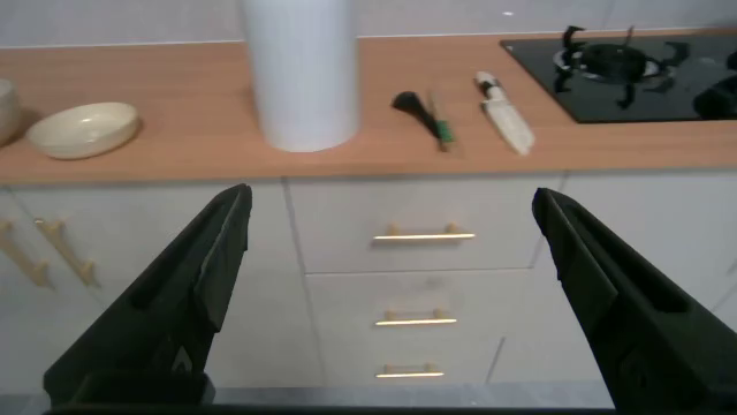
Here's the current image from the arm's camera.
Estimate depth: point column 673, row 138. In inches, please. Digits only.
20.0

please estimate depth for the drawers at column 420, row 271
In inches, please. Digits only.
24.7

Can you tell how far point column 697, row 98 is from the camera in inches? Digits only.
23.2

does the camera sit more than 50 inches from point column 264, row 134
(yes/no)
No.

camera to point column 99, row 117 distance pls
In inches, please. Digits only.
22.0

